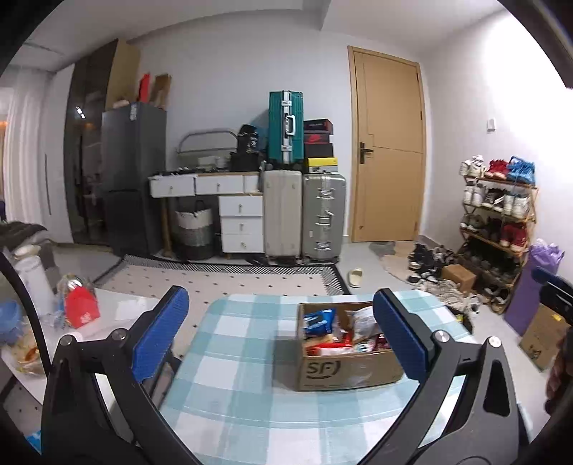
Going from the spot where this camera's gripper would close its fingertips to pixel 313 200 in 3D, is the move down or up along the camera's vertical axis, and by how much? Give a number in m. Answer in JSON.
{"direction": "up", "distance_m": 0.226}

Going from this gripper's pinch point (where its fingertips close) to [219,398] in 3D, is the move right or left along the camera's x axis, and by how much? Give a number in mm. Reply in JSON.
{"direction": "left", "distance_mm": 114}

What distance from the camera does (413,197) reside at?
2.305m

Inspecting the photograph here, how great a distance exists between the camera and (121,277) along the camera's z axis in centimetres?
149.7

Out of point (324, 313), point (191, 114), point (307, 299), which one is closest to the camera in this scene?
point (324, 313)

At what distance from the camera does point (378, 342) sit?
0.355 meters

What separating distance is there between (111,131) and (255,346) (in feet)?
7.353

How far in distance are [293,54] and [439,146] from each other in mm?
1957

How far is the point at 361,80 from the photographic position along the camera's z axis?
1.957m

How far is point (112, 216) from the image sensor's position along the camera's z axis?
1.763 metres

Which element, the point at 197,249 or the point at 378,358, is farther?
the point at 197,249

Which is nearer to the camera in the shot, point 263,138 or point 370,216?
point 263,138

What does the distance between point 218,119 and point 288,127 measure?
84.7 cm

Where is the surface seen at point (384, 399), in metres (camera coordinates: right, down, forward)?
(0.196, 0.335, 0.282)

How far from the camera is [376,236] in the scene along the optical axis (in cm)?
242.2

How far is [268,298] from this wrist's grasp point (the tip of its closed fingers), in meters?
0.560

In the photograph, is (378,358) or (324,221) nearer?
(378,358)

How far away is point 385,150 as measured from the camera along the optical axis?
7.107ft

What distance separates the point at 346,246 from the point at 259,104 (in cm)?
175.9

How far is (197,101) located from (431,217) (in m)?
3.011

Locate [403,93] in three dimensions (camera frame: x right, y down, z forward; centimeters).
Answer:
(146.8, -155.5, 198.7)

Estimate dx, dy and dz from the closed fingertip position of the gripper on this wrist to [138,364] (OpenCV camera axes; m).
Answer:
(-0.048, 0.014, -0.079)

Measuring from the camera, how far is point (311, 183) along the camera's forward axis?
5.660 feet

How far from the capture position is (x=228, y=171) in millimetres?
1780

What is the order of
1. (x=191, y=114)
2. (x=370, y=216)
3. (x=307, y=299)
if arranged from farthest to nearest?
(x=370, y=216), (x=191, y=114), (x=307, y=299)

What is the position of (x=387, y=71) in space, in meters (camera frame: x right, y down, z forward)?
(1.267, -1.807, 1.917)

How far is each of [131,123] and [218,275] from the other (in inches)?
62.61
